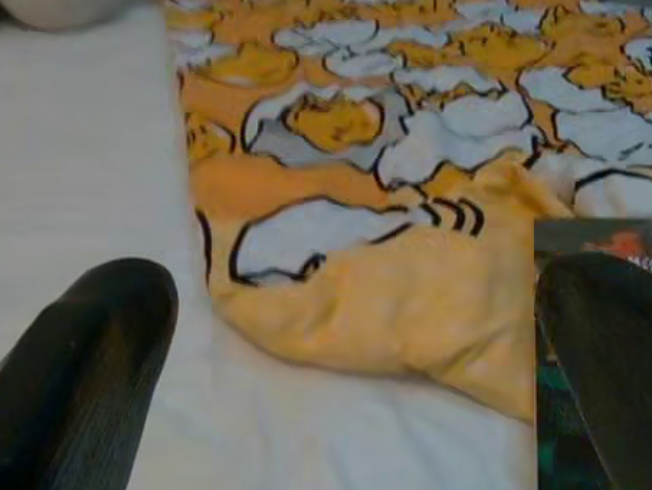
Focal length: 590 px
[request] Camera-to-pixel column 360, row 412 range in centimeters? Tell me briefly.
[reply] Roughly 31.2 cm from the viewpoint.
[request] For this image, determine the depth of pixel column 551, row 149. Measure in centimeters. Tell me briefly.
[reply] Close to 54.1 cm.
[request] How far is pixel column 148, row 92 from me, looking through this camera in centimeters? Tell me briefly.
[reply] Close to 69.2 cm.
